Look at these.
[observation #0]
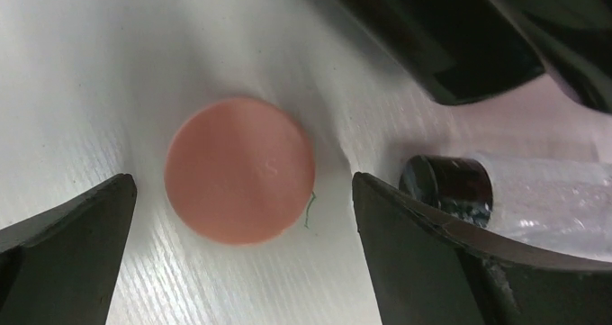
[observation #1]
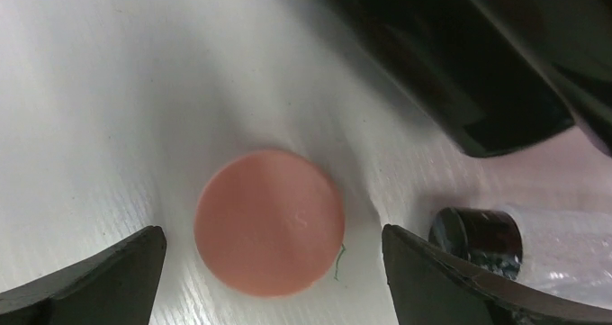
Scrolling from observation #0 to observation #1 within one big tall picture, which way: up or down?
Up
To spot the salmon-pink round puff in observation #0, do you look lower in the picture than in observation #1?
No
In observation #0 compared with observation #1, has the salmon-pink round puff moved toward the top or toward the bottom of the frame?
Toward the top
